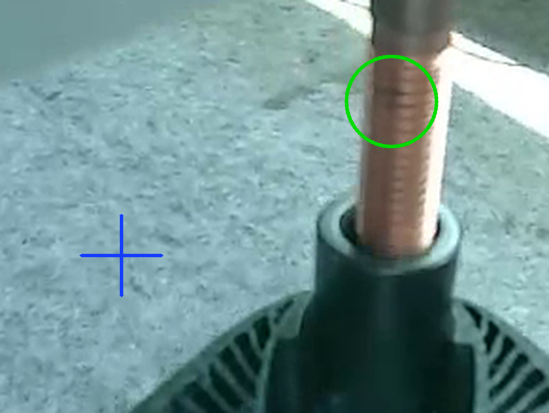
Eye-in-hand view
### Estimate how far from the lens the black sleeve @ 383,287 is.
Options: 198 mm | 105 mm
105 mm

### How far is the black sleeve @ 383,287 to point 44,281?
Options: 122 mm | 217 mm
217 mm

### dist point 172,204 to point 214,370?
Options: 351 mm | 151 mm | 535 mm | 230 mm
230 mm

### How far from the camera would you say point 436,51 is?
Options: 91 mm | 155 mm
91 mm

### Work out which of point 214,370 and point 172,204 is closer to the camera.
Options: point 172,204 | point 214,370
point 214,370

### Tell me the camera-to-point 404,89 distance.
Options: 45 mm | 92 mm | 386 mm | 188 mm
92 mm

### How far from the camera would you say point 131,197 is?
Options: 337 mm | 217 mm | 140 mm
337 mm

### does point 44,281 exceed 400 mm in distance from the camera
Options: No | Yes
No

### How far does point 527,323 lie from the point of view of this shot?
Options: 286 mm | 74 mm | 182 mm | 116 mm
286 mm

